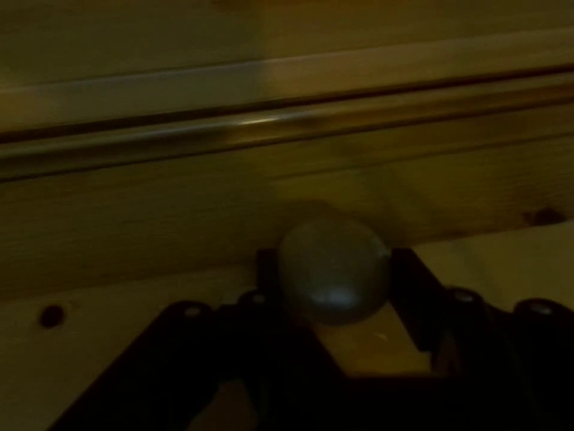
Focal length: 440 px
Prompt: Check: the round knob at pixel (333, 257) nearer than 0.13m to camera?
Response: no

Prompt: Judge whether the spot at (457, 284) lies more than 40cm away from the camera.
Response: no

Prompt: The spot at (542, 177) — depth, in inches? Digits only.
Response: 9.4

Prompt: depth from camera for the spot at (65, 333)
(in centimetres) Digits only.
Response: 17.3

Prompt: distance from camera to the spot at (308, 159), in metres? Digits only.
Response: 0.234

